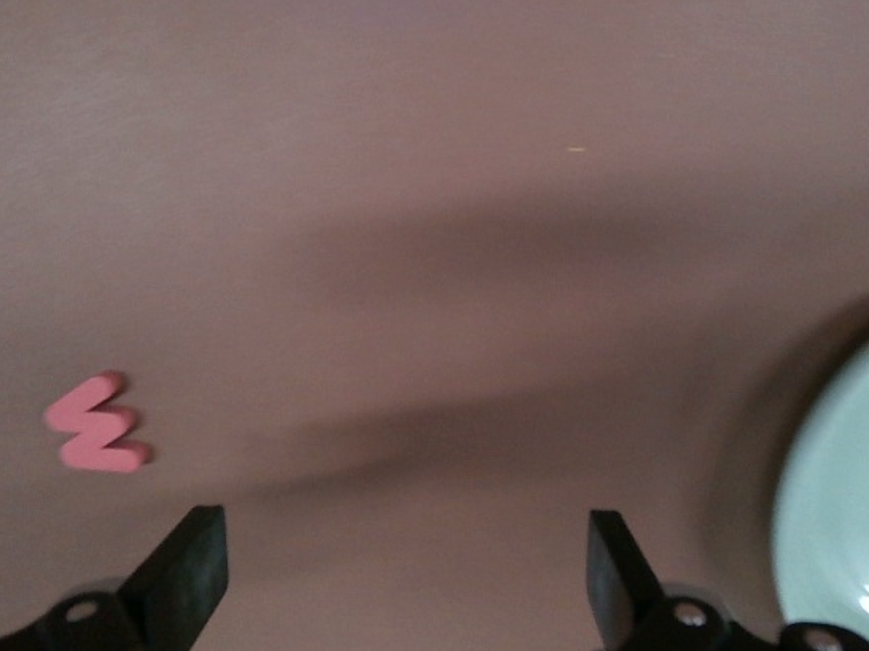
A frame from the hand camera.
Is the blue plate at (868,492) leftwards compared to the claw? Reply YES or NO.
NO.
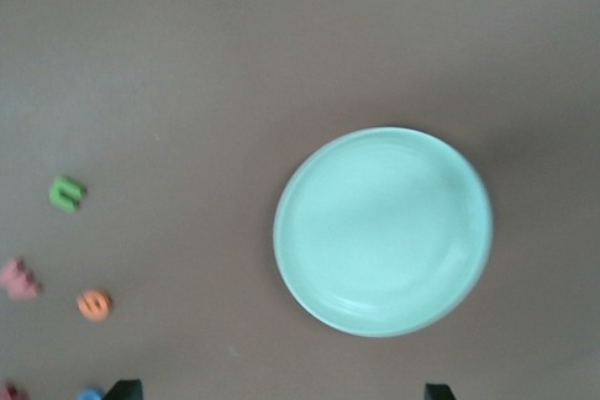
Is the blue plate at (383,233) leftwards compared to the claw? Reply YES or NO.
NO.
